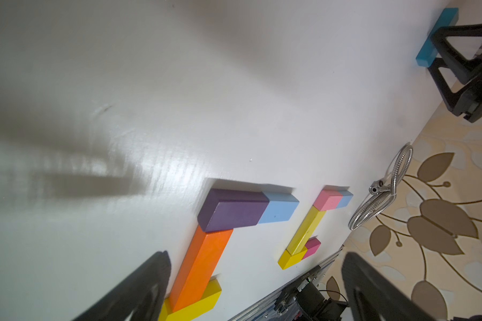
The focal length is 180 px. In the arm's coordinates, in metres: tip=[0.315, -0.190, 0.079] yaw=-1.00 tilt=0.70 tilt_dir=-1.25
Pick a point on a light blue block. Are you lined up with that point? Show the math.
Light blue block: at (448, 17)
Going straight down, the gripper lands at: (203, 190)
Error right in the image ≈ 0.348 m
Error up in the image ≈ 0.099 m
Image right, in the arm's axes = (cos(yaw), sin(yaw)) = (cos(-1.00), sin(-1.00)) = (0.540, -0.841)
Image up, in the arm's axes = (-sin(yaw), cos(yaw)) = (0.841, 0.540)
Move = error right * image right + error up * image up = 0.348 * (0.540, -0.841) + 0.099 * (0.841, 0.540) = (0.271, -0.239) m
Target = tip + move = (0.315, -0.190) + (0.271, -0.239) = (0.586, -0.429) m
Distance to move = sqrt(0.271^2 + (-0.239)^2) = 0.361 m
Lined up (within 0.02 m)? 0.361 >= 0.02, so no
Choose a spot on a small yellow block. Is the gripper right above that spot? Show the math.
Small yellow block: at (288, 260)
Going straight down, the gripper lands at: (203, 190)
Error right in the image ≈ 0.106 m
Error up in the image ≈ -0.209 m
Image right, in the arm's axes = (cos(yaw), sin(yaw)) = (cos(-1.00), sin(-1.00)) = (0.540, -0.841)
Image up, in the arm's axes = (-sin(yaw), cos(yaw)) = (0.841, 0.540)
Move = error right * image right + error up * image up = 0.106 * (0.540, -0.841) + (-0.209) * (0.841, 0.540) = (-0.119, -0.202) m
Target = tip + move = (0.315, -0.190) + (-0.119, -0.202) = (0.196, -0.392) m
Distance to move = sqrt((-0.119)^2 + (-0.202)^2) = 0.234 m
Lined up (within 0.02 m)? 0.234 >= 0.02, so no
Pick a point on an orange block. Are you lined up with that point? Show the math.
Orange block: at (207, 244)
Going straight down, the gripper lands at: (203, 190)
Error right in the image ≈ -0.010 m (measured parallel to the ground, though from here the point appears right of the landing spot)
Error up in the image ≈ -0.043 m
Image right, in the arm's axes = (cos(yaw), sin(yaw)) = (cos(-1.00), sin(-1.00)) = (0.540, -0.841)
Image up, in the arm's axes = (-sin(yaw), cos(yaw)) = (0.841, 0.540)
Move = error right * image right + error up * image up = -0.010 * (0.540, -0.841) + (-0.043) * (0.841, 0.540) = (-0.042, -0.015) m
Target = tip + move = (0.315, -0.190) + (-0.042, -0.015) = (0.273, -0.205) m
Distance to move = sqrt((-0.042)^2 + (-0.015)^2) = 0.045 m
Lined up (within 0.02 m)? 0.045 >= 0.02, so no
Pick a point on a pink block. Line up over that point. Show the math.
Pink block: at (329, 197)
Going straight down, the gripper lands at: (203, 190)
Error right in the image ≈ 0.175 m
Error up in the image ≈ -0.109 m
Image right, in the arm's axes = (cos(yaw), sin(yaw)) = (cos(-1.00), sin(-1.00)) = (0.540, -0.841)
Image up, in the arm's axes = (-sin(yaw), cos(yaw)) = (0.841, 0.540)
Move = error right * image right + error up * image up = 0.175 * (0.540, -0.841) + (-0.109) * (0.841, 0.540) = (0.003, -0.206) m
Target = tip + move = (0.315, -0.190) + (0.003, -0.206) = (0.318, -0.396) m
Distance to move = sqrt(0.003^2 + (-0.206)^2) = 0.206 m
Lined up before the move (within 0.02 m)? 0.206 >= 0.02, so no
